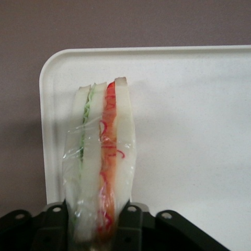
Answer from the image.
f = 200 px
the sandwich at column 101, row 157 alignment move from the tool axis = 0.00 m right / 0.04 m up
